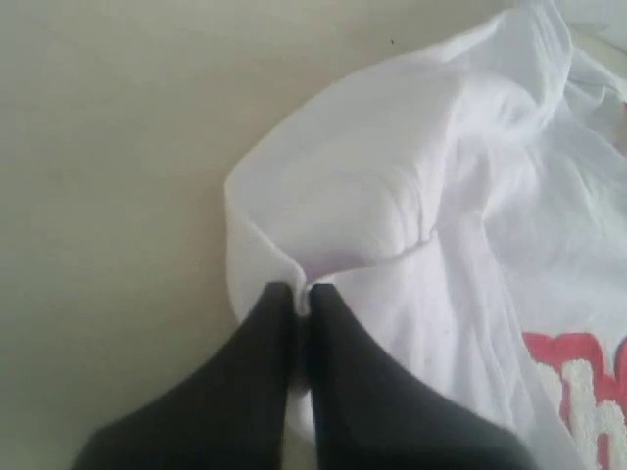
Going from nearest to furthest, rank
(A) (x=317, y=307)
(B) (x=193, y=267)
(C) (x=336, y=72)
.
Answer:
1. (A) (x=317, y=307)
2. (B) (x=193, y=267)
3. (C) (x=336, y=72)

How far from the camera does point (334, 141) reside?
174 mm

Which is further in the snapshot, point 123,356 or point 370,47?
point 370,47

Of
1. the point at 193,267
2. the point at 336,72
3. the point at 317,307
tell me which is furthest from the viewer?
the point at 336,72

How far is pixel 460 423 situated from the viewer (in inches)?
2.62

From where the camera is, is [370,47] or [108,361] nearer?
[108,361]

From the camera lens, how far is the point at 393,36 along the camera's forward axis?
0.205 m

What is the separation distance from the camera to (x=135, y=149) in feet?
0.477

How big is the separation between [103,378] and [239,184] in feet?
0.224

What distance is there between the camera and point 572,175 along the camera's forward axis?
232mm

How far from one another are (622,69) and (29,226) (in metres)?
0.315

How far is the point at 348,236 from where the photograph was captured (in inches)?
6.30

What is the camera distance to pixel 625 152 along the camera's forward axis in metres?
0.255

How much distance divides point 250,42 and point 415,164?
0.074 metres

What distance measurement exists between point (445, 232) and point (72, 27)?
145 millimetres

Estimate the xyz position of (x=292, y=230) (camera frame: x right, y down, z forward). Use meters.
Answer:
(-0.006, 0.006, 0.155)

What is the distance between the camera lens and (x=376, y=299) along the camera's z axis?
0.162 m

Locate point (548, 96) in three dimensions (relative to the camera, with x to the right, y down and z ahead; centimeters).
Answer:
(11.0, -5.4, 22.6)

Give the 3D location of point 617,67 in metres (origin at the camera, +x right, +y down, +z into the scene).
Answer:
(0.179, -0.085, 0.285)

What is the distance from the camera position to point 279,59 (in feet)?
0.576

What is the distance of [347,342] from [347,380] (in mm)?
14

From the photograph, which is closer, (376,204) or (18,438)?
(18,438)
